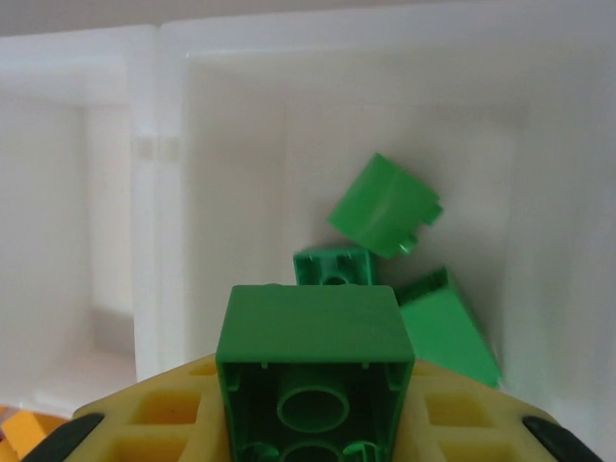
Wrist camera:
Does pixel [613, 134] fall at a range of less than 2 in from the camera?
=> no
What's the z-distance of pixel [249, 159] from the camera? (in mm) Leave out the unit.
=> 147
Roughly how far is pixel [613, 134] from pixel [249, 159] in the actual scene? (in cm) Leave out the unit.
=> 10.9
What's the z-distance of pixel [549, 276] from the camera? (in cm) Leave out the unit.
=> 11.8
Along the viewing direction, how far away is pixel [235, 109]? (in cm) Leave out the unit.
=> 13.3
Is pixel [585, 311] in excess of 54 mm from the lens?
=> yes
